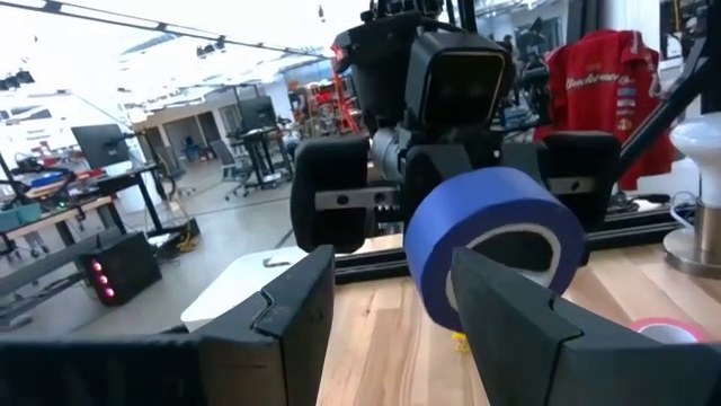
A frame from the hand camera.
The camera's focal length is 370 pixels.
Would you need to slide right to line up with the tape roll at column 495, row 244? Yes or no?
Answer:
Yes.
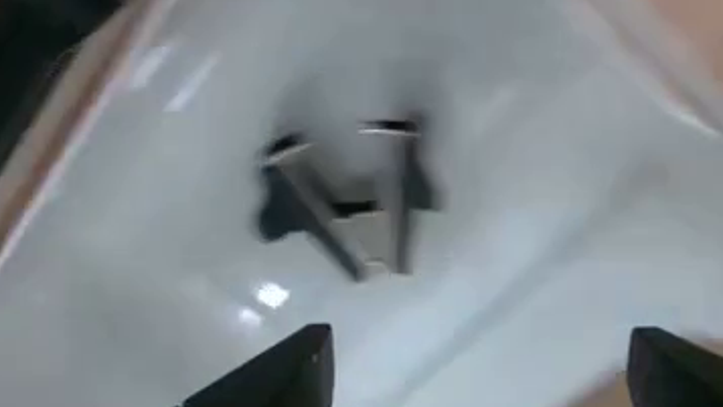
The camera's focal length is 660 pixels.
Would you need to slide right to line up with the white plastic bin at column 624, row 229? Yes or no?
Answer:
Yes.
